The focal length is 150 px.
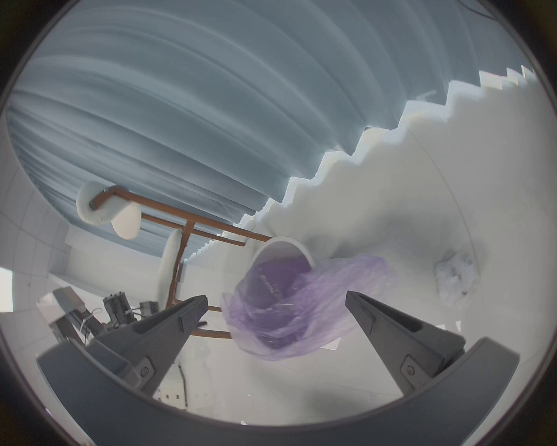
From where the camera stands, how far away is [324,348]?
0.36m

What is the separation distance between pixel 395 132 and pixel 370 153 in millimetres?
120

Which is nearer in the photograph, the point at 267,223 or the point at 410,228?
the point at 410,228

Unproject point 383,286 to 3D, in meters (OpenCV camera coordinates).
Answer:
(0.264, 0.155, 0.310)

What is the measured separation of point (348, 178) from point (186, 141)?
588mm

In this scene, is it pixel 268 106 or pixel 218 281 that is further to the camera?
pixel 218 281

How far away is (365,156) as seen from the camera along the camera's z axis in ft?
1.50

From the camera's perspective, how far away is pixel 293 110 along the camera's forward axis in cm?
41.5

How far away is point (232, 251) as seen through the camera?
3.482ft

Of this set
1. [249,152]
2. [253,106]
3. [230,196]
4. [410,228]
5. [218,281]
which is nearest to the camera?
[410,228]

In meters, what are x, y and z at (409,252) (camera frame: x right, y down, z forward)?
(0.314, 0.069, 0.286)

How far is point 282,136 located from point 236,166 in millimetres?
219

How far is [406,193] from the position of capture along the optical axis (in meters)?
0.32

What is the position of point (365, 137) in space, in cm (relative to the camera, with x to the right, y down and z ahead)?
(33.1, -32.5, 47.4)

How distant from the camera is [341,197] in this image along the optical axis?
1.639 ft

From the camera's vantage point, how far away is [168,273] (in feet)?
1.22

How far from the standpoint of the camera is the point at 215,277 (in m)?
1.19

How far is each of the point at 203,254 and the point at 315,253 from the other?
153.5 centimetres

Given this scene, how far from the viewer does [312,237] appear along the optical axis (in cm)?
55.3

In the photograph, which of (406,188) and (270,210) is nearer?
(406,188)

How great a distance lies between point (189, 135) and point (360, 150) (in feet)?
2.02

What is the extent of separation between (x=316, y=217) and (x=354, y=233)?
0.558 ft

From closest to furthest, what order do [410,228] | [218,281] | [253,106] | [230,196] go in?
1. [410,228]
2. [253,106]
3. [230,196]
4. [218,281]
